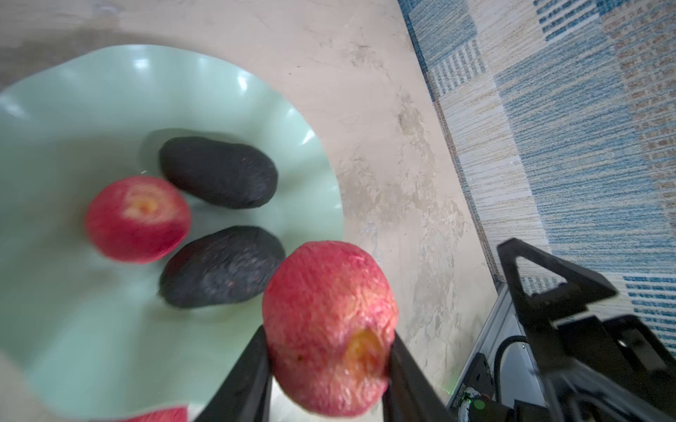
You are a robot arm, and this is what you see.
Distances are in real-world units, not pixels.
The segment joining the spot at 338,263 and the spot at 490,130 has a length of 57 cm.
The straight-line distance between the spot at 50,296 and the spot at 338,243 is 15 cm.
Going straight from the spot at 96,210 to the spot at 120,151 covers 5 cm.
